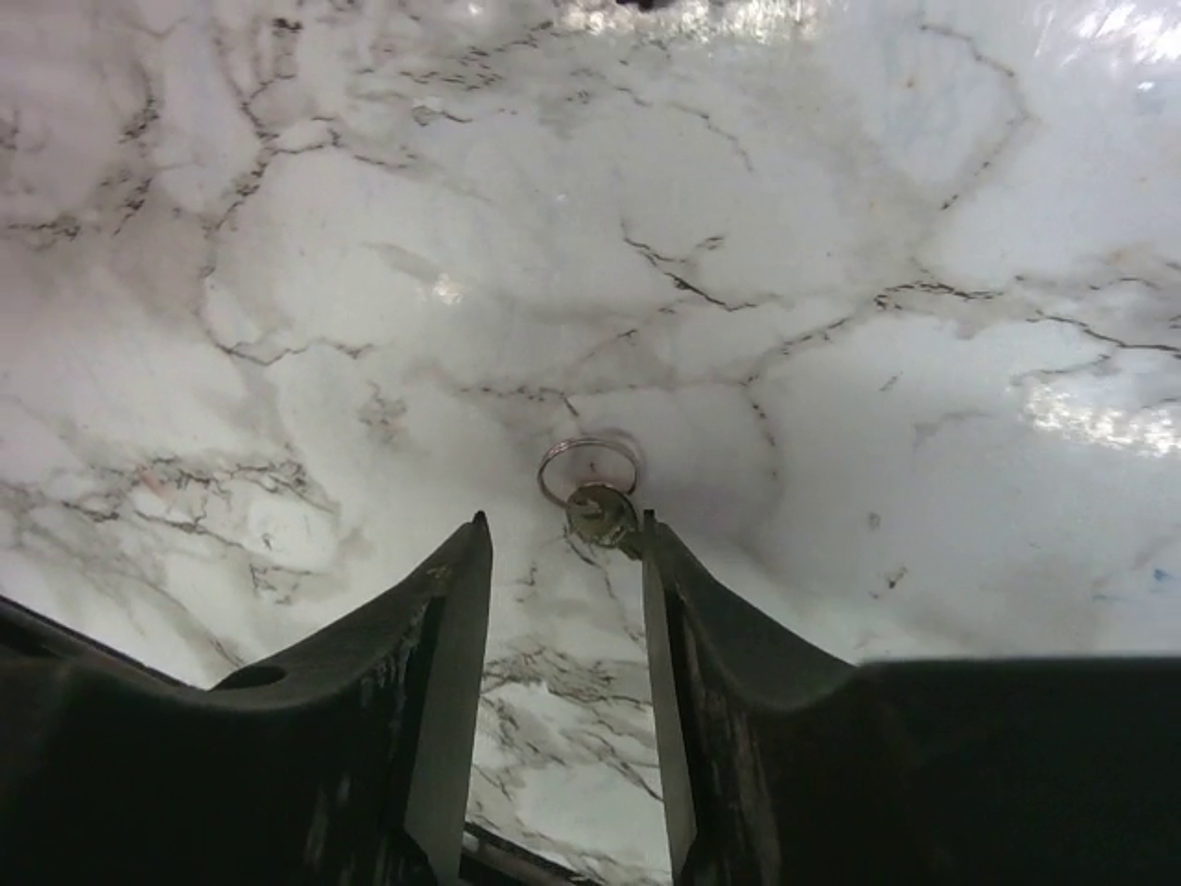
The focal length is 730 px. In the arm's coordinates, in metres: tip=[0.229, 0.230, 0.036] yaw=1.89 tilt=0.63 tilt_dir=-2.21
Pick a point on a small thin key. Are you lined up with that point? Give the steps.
Small thin key: at (600, 515)
Spot straight below the gripper: (606, 499)
Gap right in the picture ≈ -0.002 m
Gap up in the picture ≈ -0.005 m
Picture right, in the arm's axes = (cos(yaw), sin(yaw)) = (cos(1.89), sin(1.89)) = (-0.314, 0.949)
Picture up, in the arm's axes = (-sin(yaw), cos(yaw)) = (-0.949, -0.314)
Move = gap right × picture right + gap up × picture up = -0.002 × (-0.314, 0.949) + (-0.005) × (-0.949, -0.314) = (0.005, 0.000) m
Target = tip + move = (0.229, 0.230) + (0.005, 0.000) = (0.234, 0.230) m
Distance to move = √(0.005² + 0.000²) = 0.005 m
Lined up (within 0.02 m)? 0.005 < 0.02, so yes
